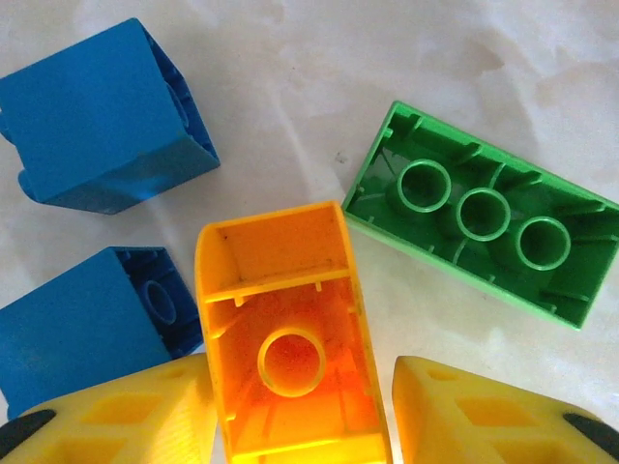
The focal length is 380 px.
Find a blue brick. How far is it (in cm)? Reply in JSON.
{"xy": [102, 121], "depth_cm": 8.7}
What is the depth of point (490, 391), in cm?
7.2
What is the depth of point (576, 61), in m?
0.11
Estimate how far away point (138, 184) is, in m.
0.10
